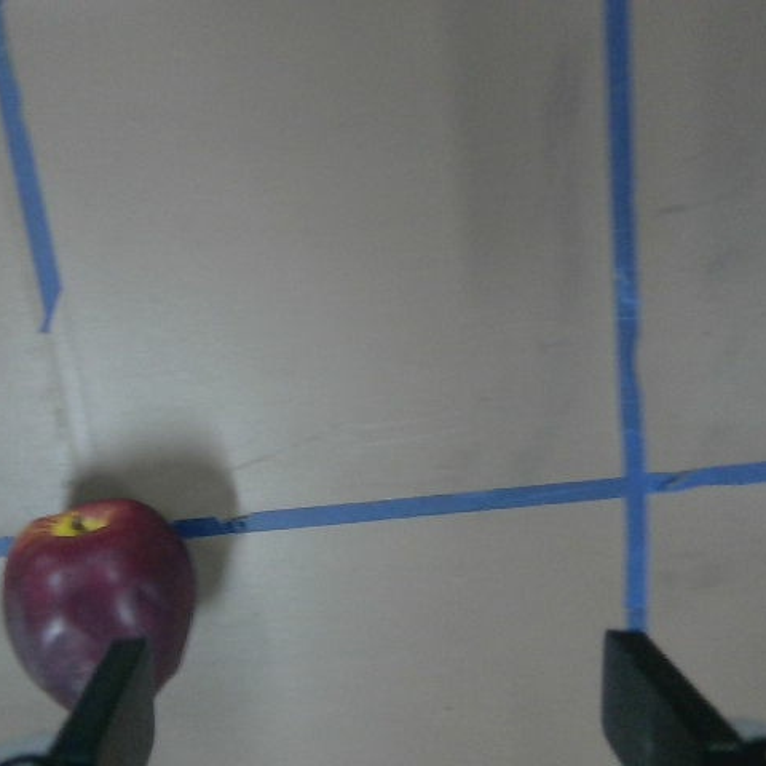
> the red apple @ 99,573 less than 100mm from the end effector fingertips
No
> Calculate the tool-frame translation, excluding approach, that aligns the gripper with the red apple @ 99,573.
Left: 99mm, down: 33mm
